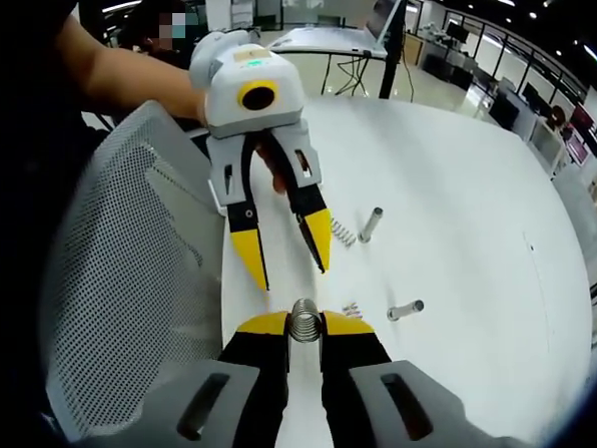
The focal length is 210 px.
Depth check: which is nearer the camera, the coil near (307,320) or the point at (402,274)? Use a full sentence.
Comparing the coil near (307,320) with the point at (402,274), the nearer to the camera is the coil near (307,320).

I want to know how far the point at (382,233) is from the camera. Use a full sentence.
From the look of it, the point at (382,233) is 26.4 centimeters from the camera.

Distance from camera: which is greater, the pin near (370,224) or the point at (346,233)? Use a full sentence.
Of the pin near (370,224) and the point at (346,233), the camera is farther from the point at (346,233).

I need the actual distance from the pin near (370,224) to the point at (143,252), not the on-screen one. Use a full sentence.
Measured point to point, the pin near (370,224) and the point at (143,252) are 25.1 centimeters apart.

I want to know how far the point at (273,236) is from the camera. Use a full sentence.
The camera sees the point at (273,236) at a depth of 26.2 centimeters.

Which one is closer to the lens, the point at (432,339) or the point at (199,245), in this image? Use a full sentence.
Comparing how far the point at (432,339) and the point at (199,245) are from the camera, the nearer is the point at (432,339).

